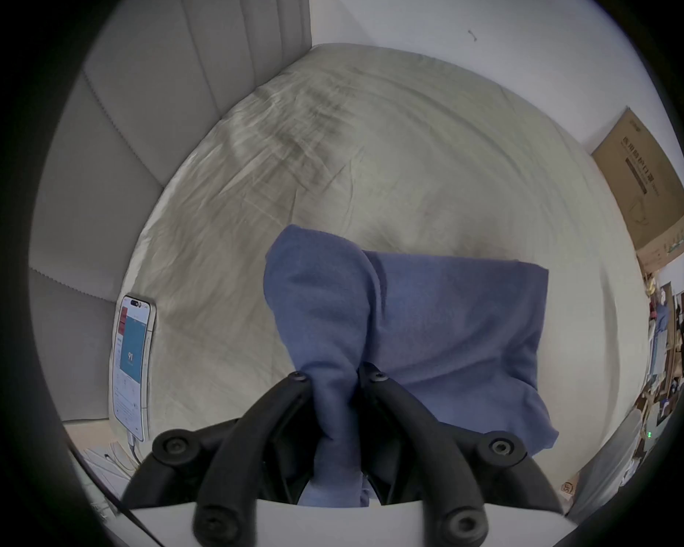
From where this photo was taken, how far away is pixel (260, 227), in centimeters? about 17.5 cm
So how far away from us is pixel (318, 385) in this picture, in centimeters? about 8.6 cm
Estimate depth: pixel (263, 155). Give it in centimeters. about 20.5 cm
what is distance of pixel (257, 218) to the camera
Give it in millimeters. about 178 mm
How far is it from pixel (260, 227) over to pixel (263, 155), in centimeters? about 10.1 cm
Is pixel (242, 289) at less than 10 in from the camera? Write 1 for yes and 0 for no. 1
